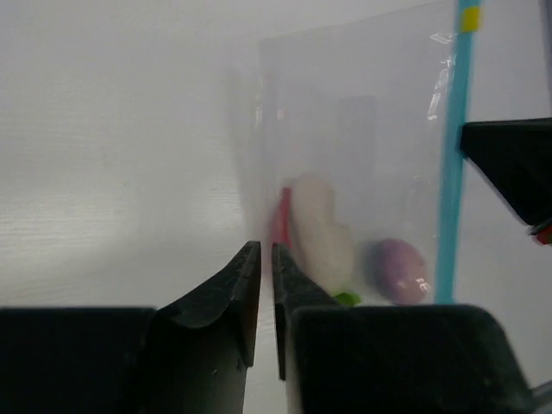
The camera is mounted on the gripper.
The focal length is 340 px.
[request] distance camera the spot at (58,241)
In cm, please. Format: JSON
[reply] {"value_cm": 27.7}
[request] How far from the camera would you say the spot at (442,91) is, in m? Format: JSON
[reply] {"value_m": 0.484}
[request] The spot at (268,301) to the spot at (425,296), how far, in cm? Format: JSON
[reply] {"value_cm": 17.5}
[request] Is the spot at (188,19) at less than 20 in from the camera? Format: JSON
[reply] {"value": true}
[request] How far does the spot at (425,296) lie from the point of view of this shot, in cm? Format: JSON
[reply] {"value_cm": 37.3}
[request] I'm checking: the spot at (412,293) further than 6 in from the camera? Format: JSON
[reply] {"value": true}
